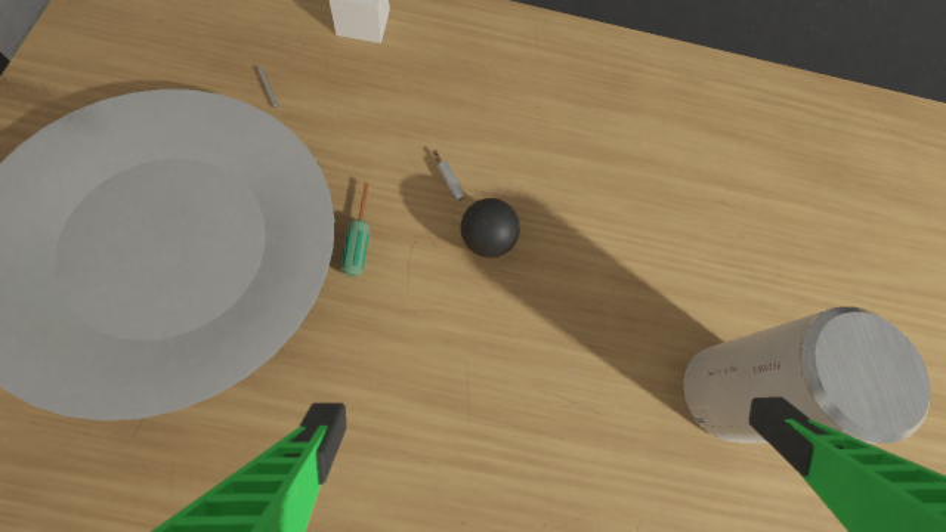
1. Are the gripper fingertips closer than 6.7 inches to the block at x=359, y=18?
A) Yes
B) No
B)
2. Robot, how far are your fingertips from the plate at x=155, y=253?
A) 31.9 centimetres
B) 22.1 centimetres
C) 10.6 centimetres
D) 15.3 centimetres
A)
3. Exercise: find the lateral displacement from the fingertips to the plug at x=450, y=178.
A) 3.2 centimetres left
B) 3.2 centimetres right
A)
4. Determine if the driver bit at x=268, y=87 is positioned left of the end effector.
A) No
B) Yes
B)
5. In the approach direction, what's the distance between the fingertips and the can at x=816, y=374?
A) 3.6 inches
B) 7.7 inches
A)
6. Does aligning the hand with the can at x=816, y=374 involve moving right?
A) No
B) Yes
B)
